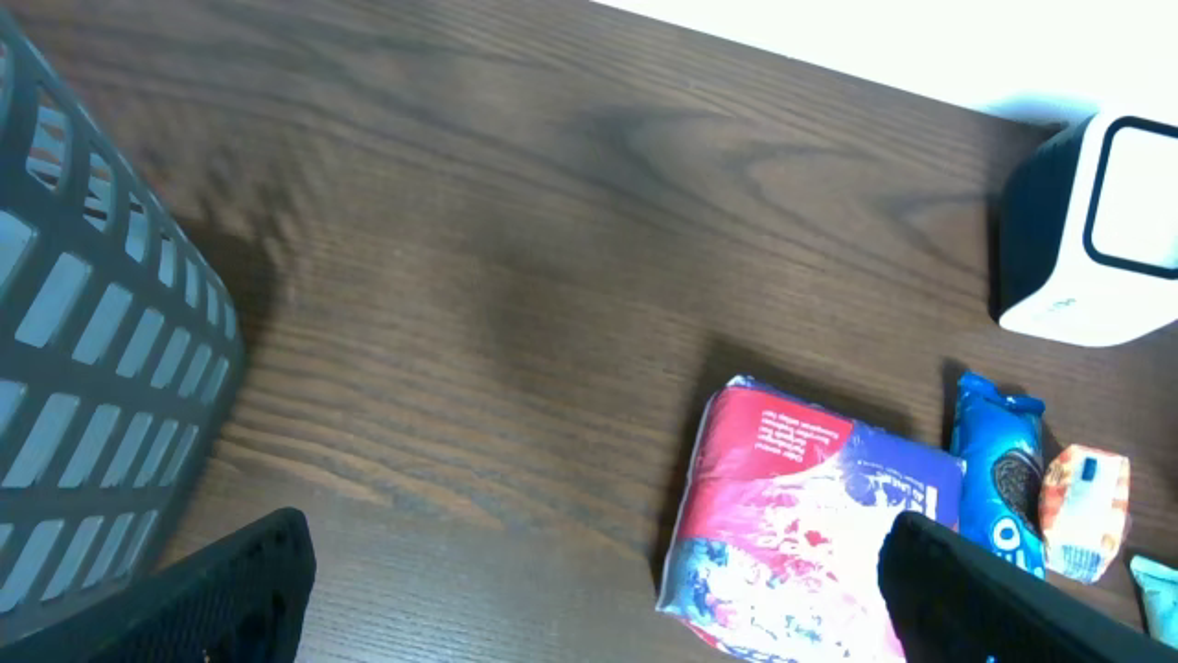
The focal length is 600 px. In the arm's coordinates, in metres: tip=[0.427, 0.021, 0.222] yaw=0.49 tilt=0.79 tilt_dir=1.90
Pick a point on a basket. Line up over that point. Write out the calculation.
Basket: at (120, 339)
Where the gripper would land: (521, 533)
Offset right in the picture ≈ -0.159 m
Offset up in the picture ≈ 0.068 m
Picture right, in the arm's axes = (cos(yaw), sin(yaw)) = (cos(0.49), sin(0.49)) = (0.882, 0.471)
Picture up, in the arm's axes = (-sin(yaw), cos(yaw)) = (-0.471, 0.882)
Move = offset right × picture right + offset up × picture up = -0.159 × (0.882, 0.471) + 0.068 × (-0.471, 0.882) = (-0.172, -0.015) m
Goal = tip + move = (0.427, 0.021) + (-0.172, -0.015) = (0.255, 0.006) m
Length of the move = √((-0.172)² + (-0.015)²) = 0.173 m
Lined up before moving (within 0.02 m)? 0.173 ≥ 0.02, so no
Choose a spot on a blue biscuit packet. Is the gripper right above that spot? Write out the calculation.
Blue biscuit packet: at (996, 426)
Where the gripper would land: (521, 533)
Offset right in the picture ≈ 0.262 m
Offset up in the picture ≈ 0.060 m
Picture right, in the arm's axes = (cos(yaw), sin(yaw)) = (cos(0.49), sin(0.49)) = (0.882, 0.471)
Picture up, in the arm's axes = (-sin(yaw), cos(yaw)) = (-0.471, 0.882)
Move = offset right × picture right + offset up × picture up = 0.262 × (0.882, 0.471) + 0.060 × (-0.471, 0.882) = (0.203, 0.176) m
Goal = tip + move = (0.427, 0.021) + (0.203, 0.176) = (0.630, 0.197) m
Length of the move = √(0.203² + 0.176²) = 0.269 m
Lined up (within 0.02 m)? 0.269 ≥ 0.02, so no
